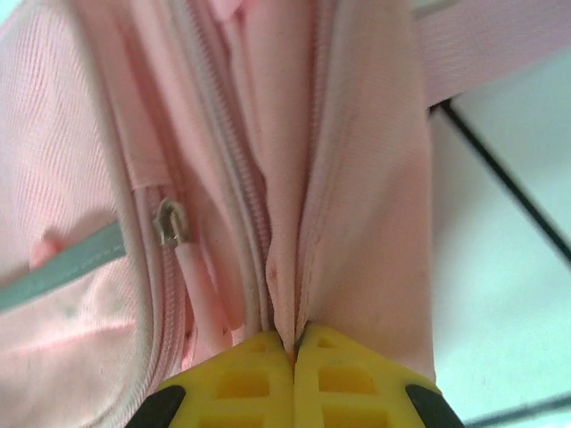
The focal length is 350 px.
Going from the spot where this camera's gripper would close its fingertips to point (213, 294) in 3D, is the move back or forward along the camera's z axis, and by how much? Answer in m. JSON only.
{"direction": "forward", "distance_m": 0.034}

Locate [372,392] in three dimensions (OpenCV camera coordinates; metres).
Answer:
(0.016, 0.032, 0.064)

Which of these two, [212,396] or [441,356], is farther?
[441,356]

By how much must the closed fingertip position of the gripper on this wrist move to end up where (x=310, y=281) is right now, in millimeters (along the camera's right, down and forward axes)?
(5, -17, 1)

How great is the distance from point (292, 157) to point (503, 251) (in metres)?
0.076

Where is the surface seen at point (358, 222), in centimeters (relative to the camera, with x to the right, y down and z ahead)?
(2.1, 0.1, 10.4)

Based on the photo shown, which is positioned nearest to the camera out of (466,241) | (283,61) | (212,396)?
(212,396)

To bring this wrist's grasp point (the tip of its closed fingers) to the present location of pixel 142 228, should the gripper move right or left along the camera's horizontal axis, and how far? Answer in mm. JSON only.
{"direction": "left", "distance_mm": 54}

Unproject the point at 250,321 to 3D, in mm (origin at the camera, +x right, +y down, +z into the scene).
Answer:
(-10, 30, 103)

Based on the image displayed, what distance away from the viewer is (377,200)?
10.7 cm

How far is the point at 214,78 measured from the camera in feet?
0.347

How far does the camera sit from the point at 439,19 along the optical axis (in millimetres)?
109

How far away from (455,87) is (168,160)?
0.102m

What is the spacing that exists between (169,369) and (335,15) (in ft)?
0.452

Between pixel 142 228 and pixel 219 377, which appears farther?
pixel 142 228

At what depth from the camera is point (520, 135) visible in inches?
4.20

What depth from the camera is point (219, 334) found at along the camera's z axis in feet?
0.411

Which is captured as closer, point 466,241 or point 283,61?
point 283,61

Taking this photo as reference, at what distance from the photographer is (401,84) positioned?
107 mm

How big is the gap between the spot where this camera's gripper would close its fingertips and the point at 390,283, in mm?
38

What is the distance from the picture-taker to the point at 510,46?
0.104 metres

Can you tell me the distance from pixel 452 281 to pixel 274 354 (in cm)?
7.9

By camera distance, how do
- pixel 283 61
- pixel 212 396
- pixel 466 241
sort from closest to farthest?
1. pixel 212 396
2. pixel 283 61
3. pixel 466 241

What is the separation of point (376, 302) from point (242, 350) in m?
0.049

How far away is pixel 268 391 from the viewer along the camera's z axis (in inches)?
2.51

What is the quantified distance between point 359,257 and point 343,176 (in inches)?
0.98

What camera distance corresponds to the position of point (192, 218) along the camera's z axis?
0.427ft
